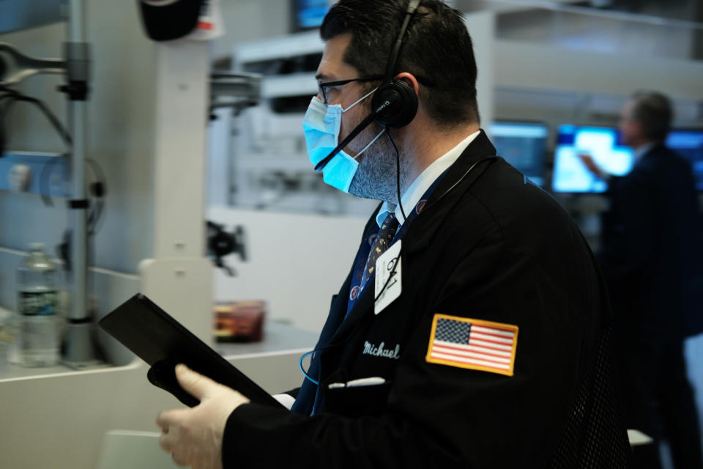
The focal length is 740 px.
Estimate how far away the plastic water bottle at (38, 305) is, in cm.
178.0
